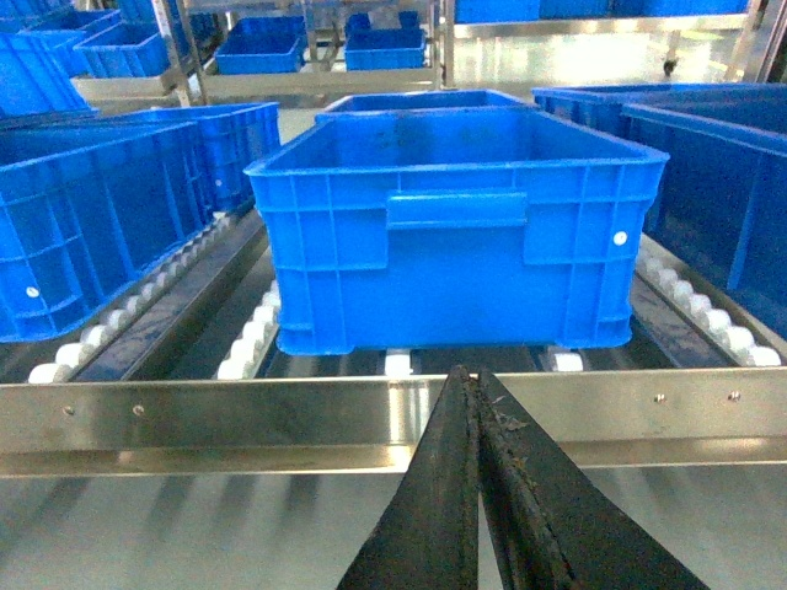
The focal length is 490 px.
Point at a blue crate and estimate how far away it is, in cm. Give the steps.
Pixel: (471, 226)
Endpoints: (270, 235), (641, 224)
Apparent size = √((641 - 270)² + (235 - 224)²) = 371 px
True size ≈ 29.2 cm
Depth = focal length × true size / apparent size = 490 × 29.2 / 371 = 38.6 cm
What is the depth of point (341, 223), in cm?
37.1
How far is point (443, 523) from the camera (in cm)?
6.5
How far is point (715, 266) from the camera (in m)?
0.472
